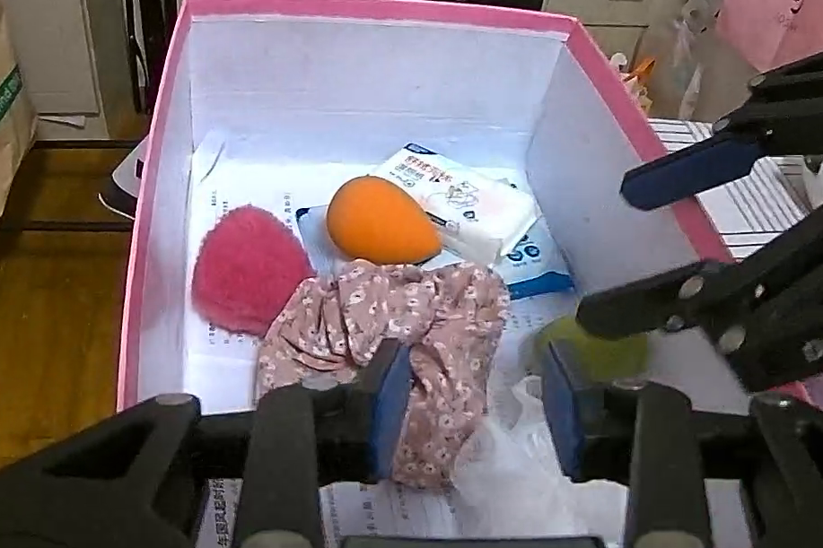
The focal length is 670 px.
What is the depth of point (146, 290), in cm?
18.2
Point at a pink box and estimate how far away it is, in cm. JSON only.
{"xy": [372, 11], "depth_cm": 31.8}
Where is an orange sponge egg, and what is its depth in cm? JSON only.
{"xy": [376, 221], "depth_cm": 29.4}
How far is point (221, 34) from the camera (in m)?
0.30
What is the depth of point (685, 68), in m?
1.31
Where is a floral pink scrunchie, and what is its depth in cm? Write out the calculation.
Position in the image: (398, 309)
Edge pixels: (291, 296), (487, 400)
Apparent span = √((487 - 291)² + (400 - 296)²) = 222 px
Actual span ≈ 9.1 cm
Depth = focal length · actual span / apparent span = 670 · 9.1 / 222 = 27.5 cm
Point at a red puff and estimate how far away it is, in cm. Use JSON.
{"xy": [246, 269], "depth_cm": 27.0}
